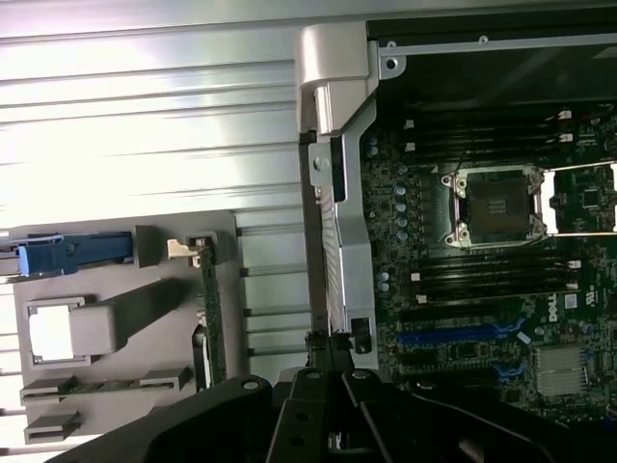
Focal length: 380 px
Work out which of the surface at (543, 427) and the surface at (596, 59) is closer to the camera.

surface at (543, 427)

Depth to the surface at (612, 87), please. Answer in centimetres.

31.9

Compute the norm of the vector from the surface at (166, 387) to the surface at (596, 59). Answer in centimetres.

42.5

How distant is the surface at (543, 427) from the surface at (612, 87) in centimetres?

35.9

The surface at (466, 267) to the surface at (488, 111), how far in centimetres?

14.6

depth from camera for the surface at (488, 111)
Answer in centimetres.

34.9

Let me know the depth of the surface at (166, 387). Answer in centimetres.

34.5

